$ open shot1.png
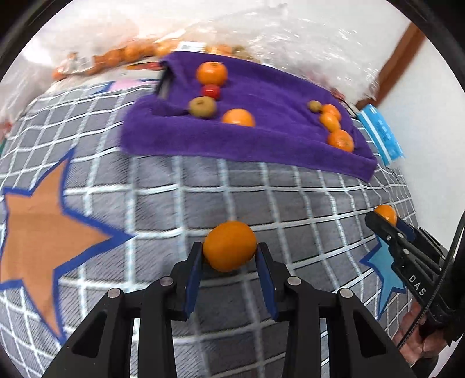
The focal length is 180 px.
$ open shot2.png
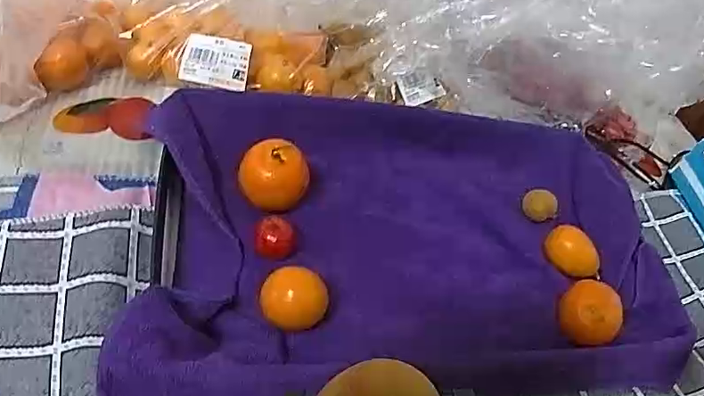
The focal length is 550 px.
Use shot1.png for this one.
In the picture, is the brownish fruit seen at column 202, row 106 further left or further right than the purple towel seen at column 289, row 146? left
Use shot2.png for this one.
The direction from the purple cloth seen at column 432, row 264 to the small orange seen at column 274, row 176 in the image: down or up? up
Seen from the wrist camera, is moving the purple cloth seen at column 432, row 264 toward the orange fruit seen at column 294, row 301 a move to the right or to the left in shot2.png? left
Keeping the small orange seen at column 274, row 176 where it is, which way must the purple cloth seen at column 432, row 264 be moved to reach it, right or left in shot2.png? left
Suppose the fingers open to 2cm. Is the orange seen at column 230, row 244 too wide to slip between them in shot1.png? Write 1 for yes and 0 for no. 1
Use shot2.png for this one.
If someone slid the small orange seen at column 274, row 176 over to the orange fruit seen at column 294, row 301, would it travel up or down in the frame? down
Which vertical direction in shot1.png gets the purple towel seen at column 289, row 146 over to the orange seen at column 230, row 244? down
